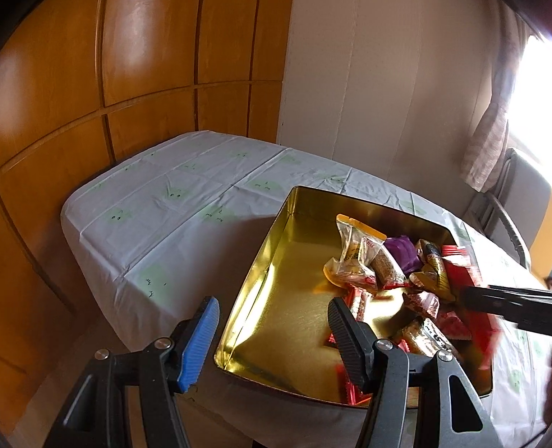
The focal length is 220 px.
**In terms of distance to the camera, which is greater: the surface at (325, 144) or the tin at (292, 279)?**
Farther: the surface at (325, 144)

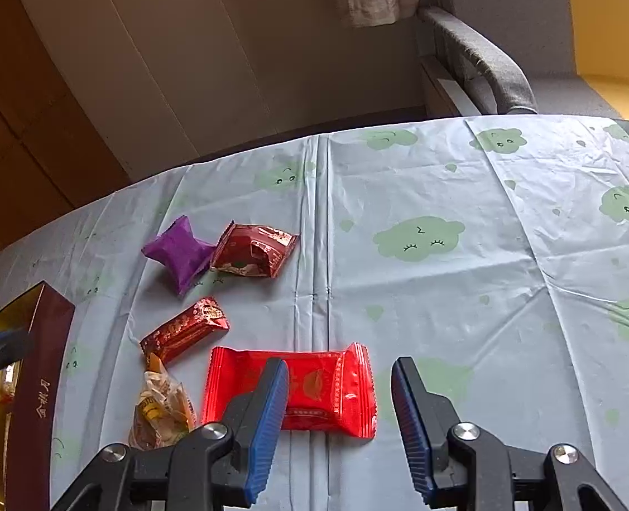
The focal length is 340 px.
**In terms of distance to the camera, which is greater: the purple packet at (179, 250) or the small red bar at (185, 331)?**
Farther: the purple packet

